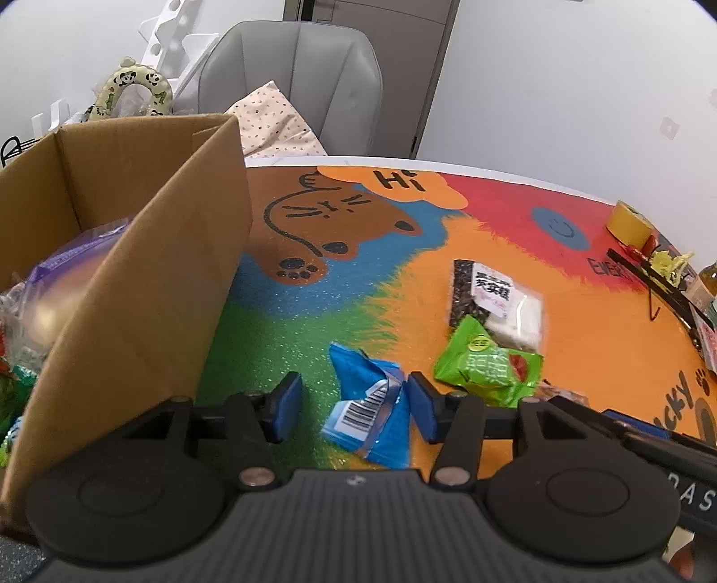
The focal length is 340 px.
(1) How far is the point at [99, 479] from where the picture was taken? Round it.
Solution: 2 in.
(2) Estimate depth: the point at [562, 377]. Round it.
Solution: 8 in.
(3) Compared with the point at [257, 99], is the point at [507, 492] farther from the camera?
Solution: No.
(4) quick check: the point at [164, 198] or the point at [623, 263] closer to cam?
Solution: The point at [164, 198].
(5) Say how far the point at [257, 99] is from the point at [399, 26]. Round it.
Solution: 47 in.
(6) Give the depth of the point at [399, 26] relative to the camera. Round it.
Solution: 51 in.
